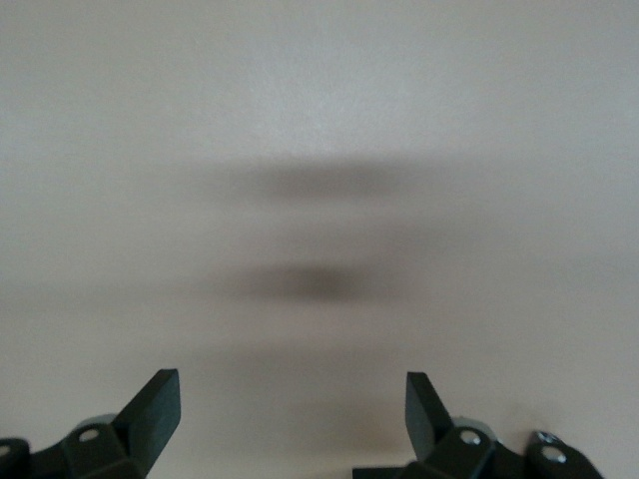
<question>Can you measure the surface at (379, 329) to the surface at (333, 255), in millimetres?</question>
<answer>The distance of the surface at (379, 329) from the surface at (333, 255) is about 83 mm.</answer>
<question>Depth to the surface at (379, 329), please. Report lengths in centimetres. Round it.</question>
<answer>The surface at (379, 329) is at a depth of 36 cm.</answer>
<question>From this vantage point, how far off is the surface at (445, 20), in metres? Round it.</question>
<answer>The distance between the lens and the surface at (445, 20) is 0.29 m.</answer>
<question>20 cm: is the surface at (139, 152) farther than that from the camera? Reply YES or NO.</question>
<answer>YES</answer>
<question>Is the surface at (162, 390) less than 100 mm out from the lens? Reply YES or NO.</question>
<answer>NO</answer>
